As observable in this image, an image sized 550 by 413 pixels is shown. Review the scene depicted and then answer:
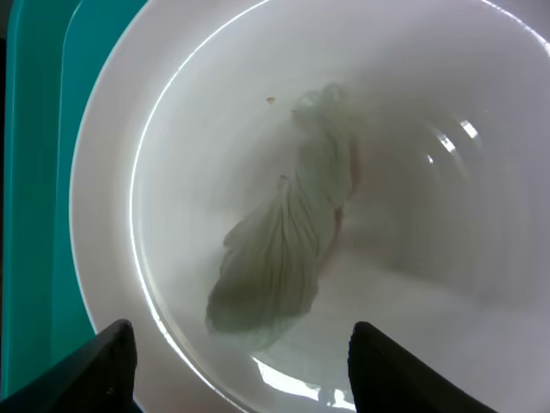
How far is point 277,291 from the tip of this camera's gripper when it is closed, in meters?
0.04

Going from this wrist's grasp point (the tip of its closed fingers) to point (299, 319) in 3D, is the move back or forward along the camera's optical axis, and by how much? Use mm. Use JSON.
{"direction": "forward", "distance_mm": 37}

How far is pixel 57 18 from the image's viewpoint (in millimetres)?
149

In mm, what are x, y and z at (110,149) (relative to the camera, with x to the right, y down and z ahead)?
(-63, -22, 136)

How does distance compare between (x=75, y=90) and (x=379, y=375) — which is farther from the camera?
(x=75, y=90)

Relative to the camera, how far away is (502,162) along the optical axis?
11.4 cm

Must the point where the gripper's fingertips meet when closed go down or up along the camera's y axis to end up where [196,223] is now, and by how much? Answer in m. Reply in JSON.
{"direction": "up", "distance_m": 0.028}

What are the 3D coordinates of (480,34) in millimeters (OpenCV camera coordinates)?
(57, -48, 109)

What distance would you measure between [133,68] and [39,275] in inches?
4.28

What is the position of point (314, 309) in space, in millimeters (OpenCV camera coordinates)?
(13, 35, 130)

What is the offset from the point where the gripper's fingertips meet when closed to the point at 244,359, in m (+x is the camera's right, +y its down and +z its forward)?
(-0.003, 0.024, 0.046)

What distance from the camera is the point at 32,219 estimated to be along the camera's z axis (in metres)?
0.16

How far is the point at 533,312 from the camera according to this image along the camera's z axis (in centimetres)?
11.4

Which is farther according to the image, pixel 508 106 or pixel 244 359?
pixel 244 359

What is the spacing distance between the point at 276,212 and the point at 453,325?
0.217 feet

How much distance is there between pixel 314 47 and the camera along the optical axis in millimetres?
124

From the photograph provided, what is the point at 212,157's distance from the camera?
13.7 cm

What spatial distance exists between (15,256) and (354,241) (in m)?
0.15

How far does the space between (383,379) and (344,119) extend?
0.08 m

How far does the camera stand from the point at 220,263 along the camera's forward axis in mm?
139

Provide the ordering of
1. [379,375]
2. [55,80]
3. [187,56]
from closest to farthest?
[379,375]
[187,56]
[55,80]

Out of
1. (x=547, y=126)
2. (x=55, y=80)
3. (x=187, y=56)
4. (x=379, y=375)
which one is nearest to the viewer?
(x=379, y=375)

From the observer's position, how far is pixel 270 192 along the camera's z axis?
0.430 feet

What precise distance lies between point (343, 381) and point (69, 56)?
17.1 cm

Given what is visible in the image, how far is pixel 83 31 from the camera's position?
152 mm

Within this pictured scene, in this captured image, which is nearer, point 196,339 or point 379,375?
point 379,375

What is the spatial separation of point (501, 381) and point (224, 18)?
144 mm
